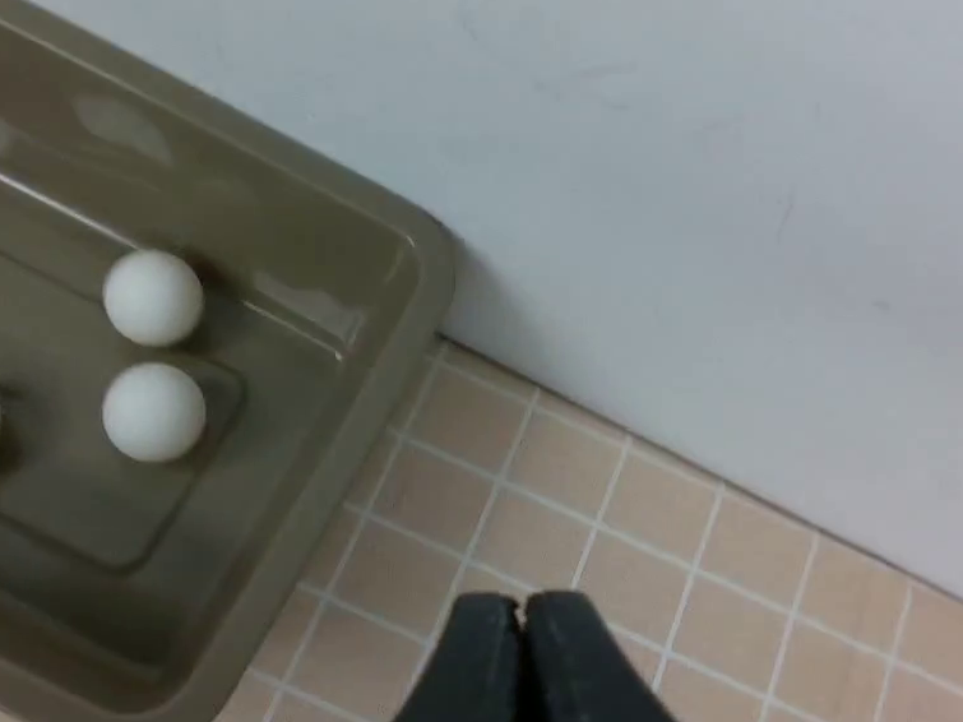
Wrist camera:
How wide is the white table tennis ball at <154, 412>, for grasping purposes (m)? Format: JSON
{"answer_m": 0.039}
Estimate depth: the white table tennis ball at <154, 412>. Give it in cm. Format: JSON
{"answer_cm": 44.4}
